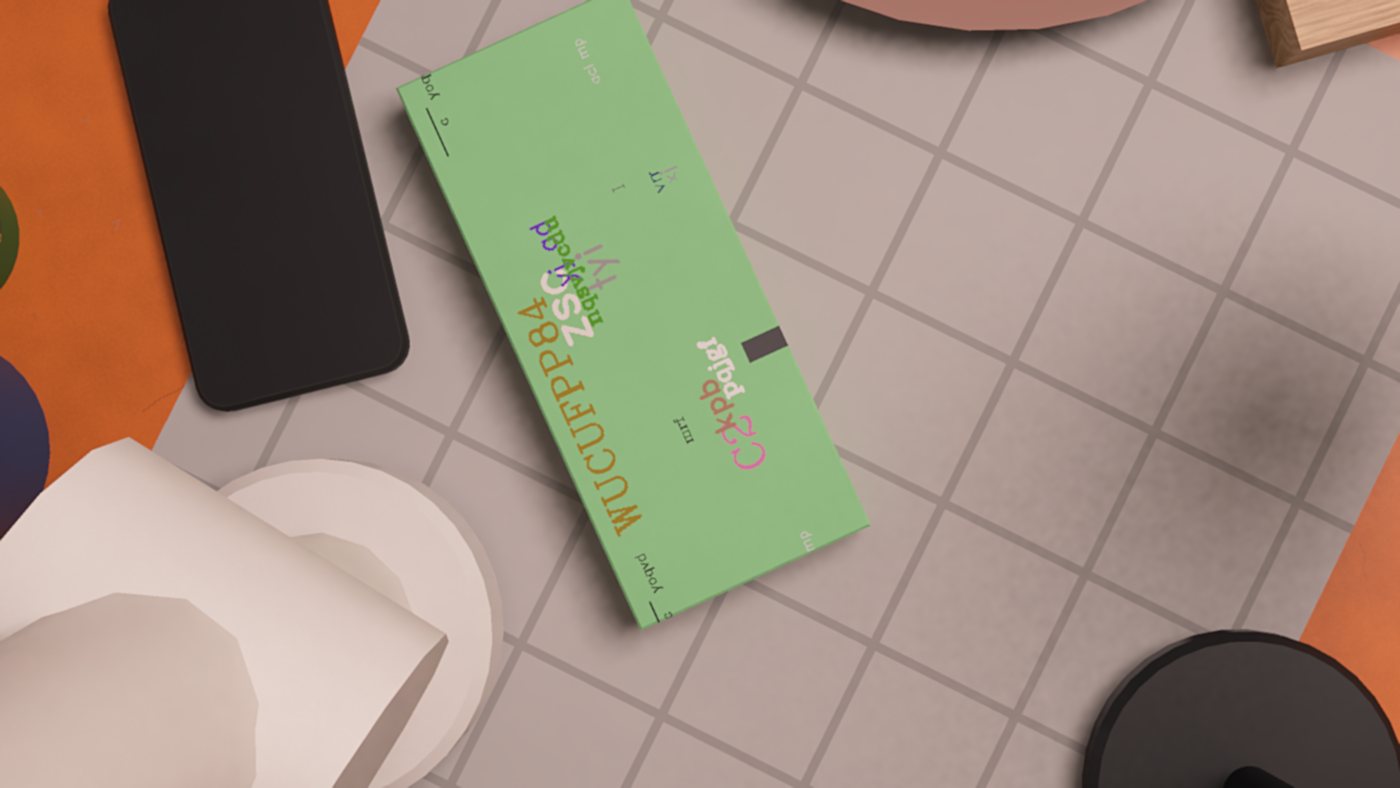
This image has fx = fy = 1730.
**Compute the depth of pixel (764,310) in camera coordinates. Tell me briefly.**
Depth: 54.6 centimeters.

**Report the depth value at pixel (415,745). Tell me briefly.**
I'd estimate 53.0 centimeters.

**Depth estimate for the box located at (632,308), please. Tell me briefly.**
Looks like 54.7 centimeters.

